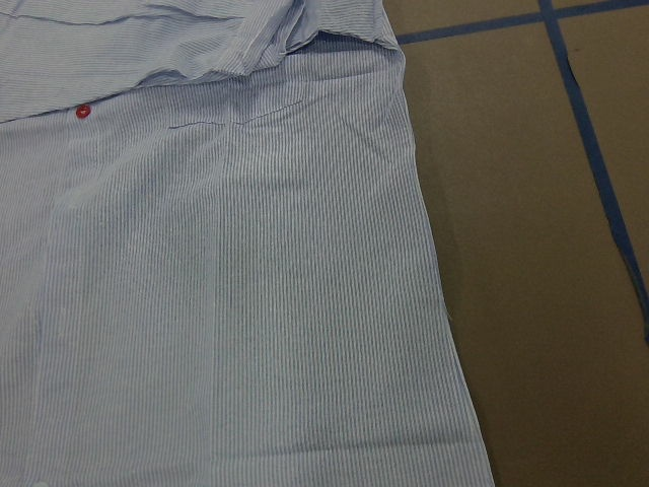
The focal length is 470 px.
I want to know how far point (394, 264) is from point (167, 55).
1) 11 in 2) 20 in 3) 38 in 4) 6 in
1
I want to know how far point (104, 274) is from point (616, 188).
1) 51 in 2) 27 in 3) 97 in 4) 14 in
4
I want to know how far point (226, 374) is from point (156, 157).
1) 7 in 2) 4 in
1
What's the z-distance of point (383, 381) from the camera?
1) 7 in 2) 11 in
2
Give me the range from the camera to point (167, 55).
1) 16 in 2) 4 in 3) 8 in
1
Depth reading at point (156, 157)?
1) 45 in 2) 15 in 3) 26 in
2
